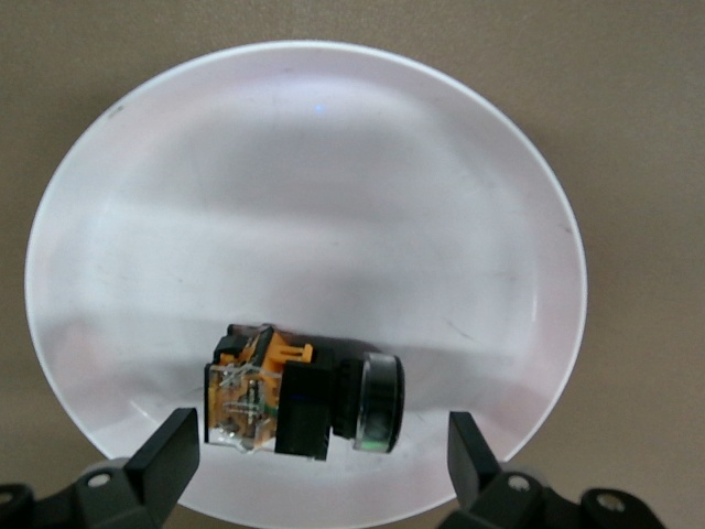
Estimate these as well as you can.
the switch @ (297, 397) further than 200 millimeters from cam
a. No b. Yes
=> a.
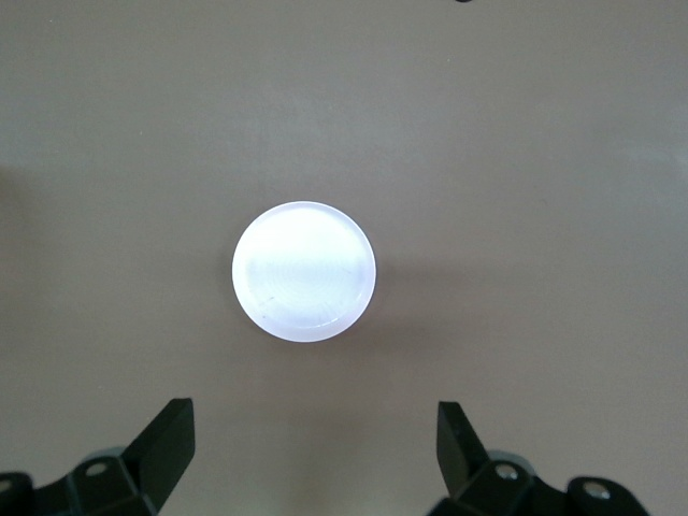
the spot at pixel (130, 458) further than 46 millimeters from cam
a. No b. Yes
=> b.
